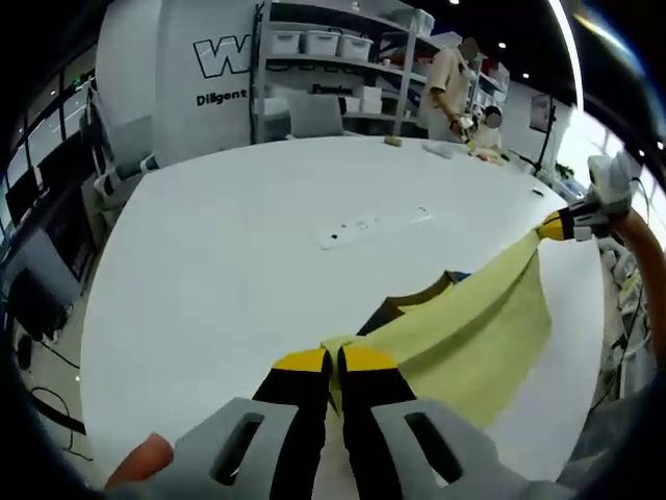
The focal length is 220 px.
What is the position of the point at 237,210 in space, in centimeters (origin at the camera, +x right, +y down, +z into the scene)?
(-19.4, -7.5, 39.4)

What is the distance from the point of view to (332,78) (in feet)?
6.598

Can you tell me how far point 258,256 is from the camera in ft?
1.026

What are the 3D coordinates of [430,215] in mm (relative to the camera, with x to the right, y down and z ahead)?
(200, -75, 446)

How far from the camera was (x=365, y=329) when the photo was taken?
23.8 cm

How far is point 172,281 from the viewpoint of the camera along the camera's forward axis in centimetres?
25.6

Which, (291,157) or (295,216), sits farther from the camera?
(291,157)

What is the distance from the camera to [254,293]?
0.869 ft

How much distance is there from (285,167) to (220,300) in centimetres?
43.0

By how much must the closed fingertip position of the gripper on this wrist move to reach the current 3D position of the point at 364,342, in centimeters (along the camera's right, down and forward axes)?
(1.9, 0.7, 0.5)

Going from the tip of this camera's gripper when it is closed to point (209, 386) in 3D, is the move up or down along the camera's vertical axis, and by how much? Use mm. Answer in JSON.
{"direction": "down", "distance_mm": 92}

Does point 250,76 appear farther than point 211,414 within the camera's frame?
Yes

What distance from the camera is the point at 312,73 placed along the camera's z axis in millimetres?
1870

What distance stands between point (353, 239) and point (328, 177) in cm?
23.8

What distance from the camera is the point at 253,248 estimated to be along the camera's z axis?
0.324 metres

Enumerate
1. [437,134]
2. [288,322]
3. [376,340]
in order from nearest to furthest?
[376,340] → [288,322] → [437,134]

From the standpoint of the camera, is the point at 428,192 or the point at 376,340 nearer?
the point at 376,340

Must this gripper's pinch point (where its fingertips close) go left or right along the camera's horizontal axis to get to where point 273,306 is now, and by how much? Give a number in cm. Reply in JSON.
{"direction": "left", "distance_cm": 7.6}

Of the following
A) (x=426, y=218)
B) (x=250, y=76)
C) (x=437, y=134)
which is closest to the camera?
(x=426, y=218)

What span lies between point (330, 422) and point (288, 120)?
1.843m

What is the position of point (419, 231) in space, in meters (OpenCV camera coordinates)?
(0.155, -0.034, 0.396)

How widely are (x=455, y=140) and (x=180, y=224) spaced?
5.164 feet

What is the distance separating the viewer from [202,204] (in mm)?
406

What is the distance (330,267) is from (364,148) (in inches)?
23.98

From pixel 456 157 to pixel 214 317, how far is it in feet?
3.640

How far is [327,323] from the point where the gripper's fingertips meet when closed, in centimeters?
12.6

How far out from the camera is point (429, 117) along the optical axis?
3.486 feet
